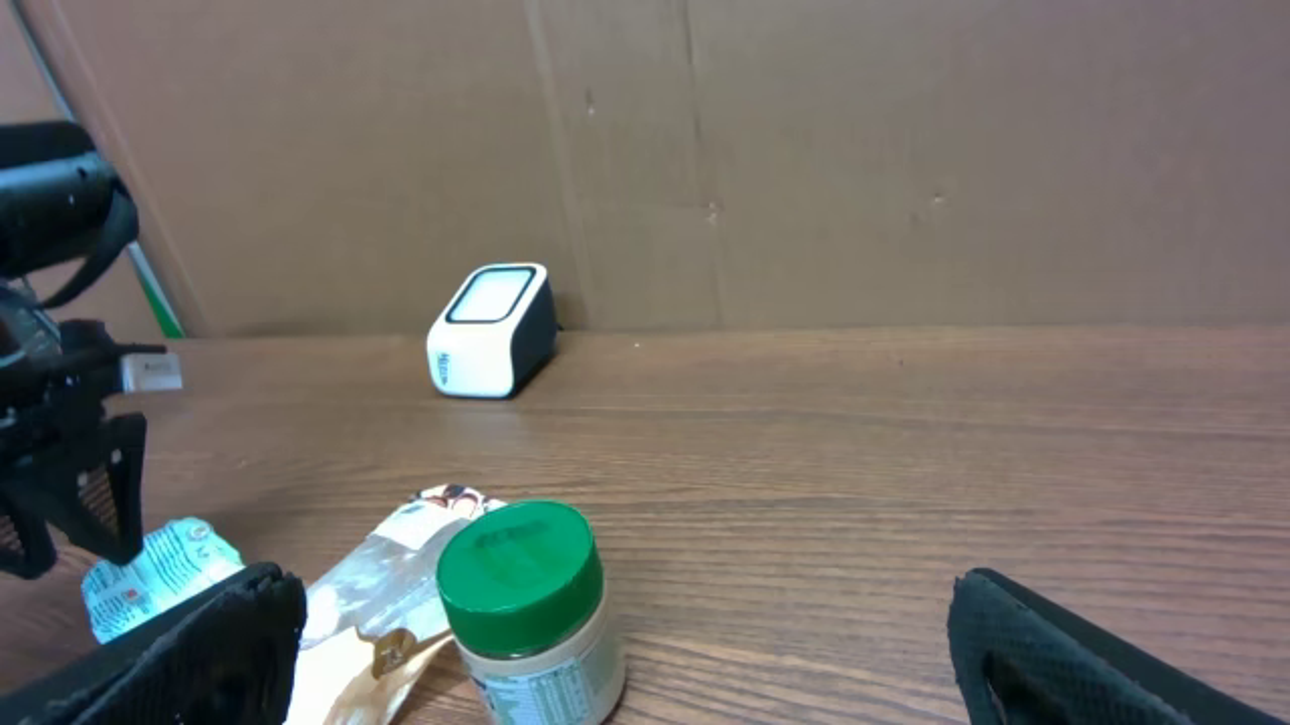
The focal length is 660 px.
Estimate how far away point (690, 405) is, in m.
0.52
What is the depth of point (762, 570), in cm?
35.0
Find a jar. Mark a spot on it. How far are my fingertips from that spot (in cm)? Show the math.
Where the fingertips would meet: pixel (637, 599), depth ≈ 9.5 cm
Jar: pixel (521, 574), depth ≈ 25.5 cm
Forward = object depth − fingertip depth = 25.5 − 9.5 = 16.0 cm
Right of the fingertips ≈ -4.6 cm
Down from the fingertips ≈ 4.9 cm
Total distance = √(forward² + right² + down²) = √(16.0² + (-4.6)² + 4.9²) = 17.4 cm
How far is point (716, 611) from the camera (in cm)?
33.0
